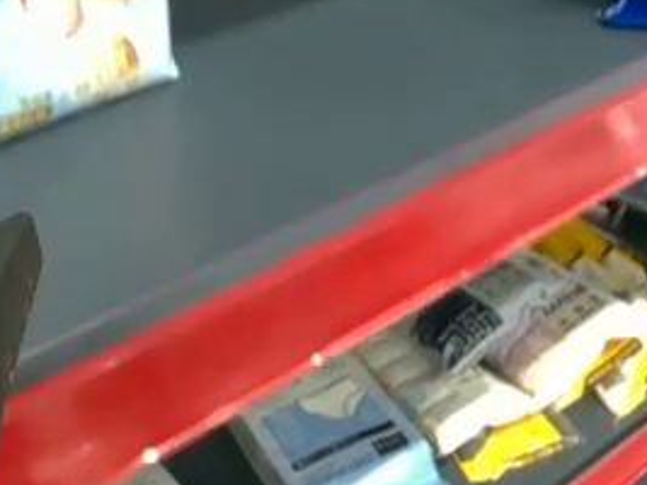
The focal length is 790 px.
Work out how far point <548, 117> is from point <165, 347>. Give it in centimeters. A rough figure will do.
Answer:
about 18 cm
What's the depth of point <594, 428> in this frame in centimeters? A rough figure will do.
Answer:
about 70 cm
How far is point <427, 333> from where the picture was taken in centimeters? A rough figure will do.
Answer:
about 69 cm
